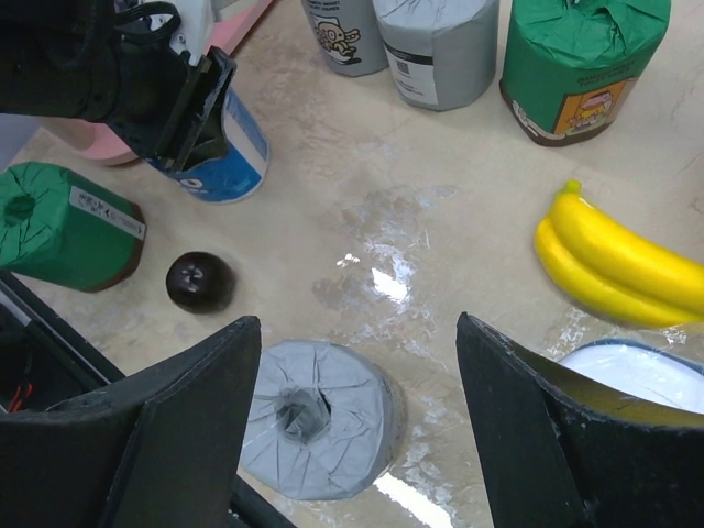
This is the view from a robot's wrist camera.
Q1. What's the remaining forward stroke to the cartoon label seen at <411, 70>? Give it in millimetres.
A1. That'd be 322 millimetres.

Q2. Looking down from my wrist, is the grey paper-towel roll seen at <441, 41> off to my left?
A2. no

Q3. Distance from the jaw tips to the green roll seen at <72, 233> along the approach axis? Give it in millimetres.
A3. 203 millimetres from the fingertips.

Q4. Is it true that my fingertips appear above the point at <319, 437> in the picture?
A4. Yes.

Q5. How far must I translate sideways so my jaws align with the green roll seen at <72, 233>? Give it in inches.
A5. Around 10.7 inches left.

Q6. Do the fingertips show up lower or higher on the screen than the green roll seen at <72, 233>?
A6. The fingertips are lower in the frame.

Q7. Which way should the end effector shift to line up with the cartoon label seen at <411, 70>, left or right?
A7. Pretty sure it's right.

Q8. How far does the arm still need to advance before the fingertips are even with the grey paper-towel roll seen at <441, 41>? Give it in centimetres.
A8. The grey paper-towel roll seen at <441, 41>: 30.2 centimetres.

